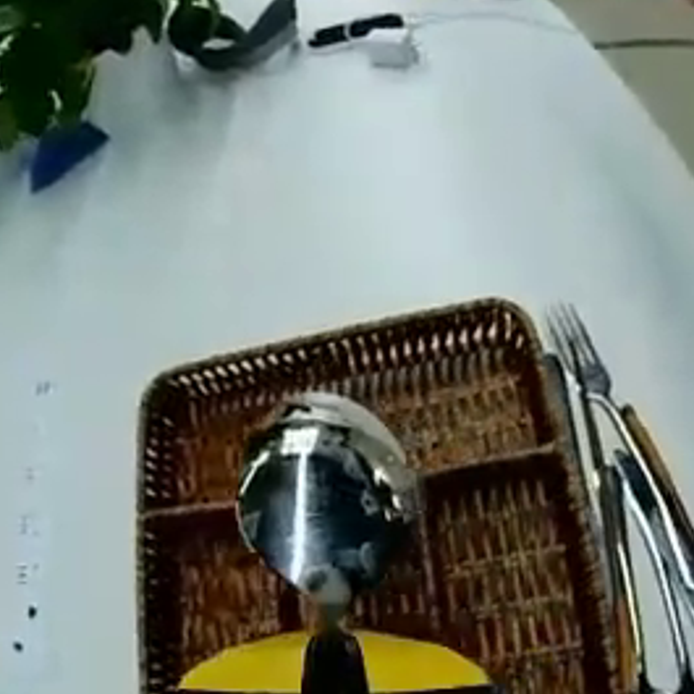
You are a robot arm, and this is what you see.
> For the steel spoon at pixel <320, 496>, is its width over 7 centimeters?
No.
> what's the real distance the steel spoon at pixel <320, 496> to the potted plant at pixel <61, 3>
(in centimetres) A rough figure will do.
53 centimeters.
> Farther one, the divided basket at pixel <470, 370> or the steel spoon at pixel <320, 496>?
The divided basket.
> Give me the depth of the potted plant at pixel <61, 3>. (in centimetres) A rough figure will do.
39 centimeters.
